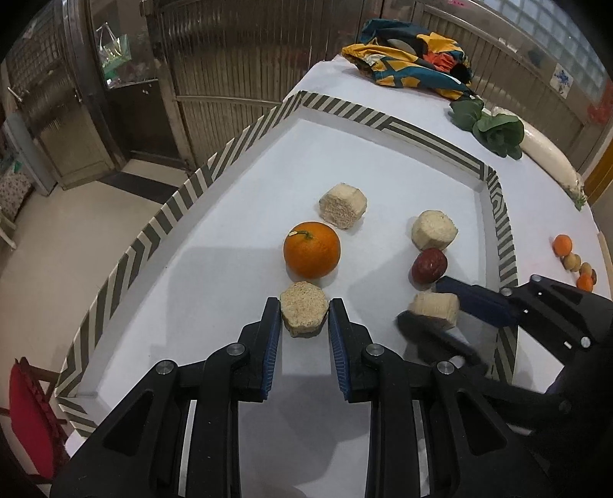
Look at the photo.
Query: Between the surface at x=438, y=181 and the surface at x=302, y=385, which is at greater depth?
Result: the surface at x=438, y=181
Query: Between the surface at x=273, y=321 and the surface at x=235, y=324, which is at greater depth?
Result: the surface at x=235, y=324
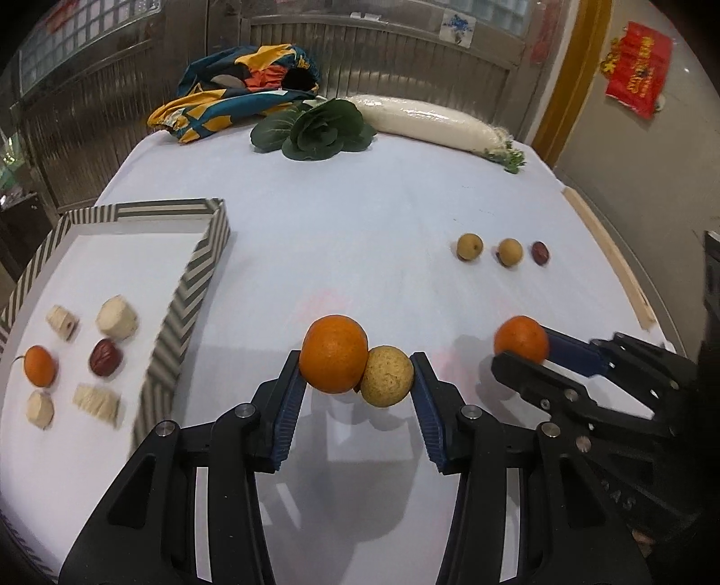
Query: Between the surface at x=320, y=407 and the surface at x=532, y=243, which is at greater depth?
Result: the surface at x=532, y=243
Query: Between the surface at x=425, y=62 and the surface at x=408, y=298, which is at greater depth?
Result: the surface at x=425, y=62
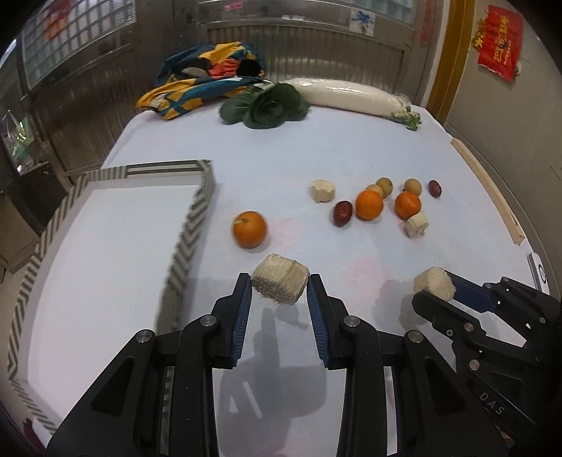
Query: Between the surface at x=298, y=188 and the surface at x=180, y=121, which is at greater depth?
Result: the surface at x=180, y=121
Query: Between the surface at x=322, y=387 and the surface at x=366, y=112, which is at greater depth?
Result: the surface at x=366, y=112
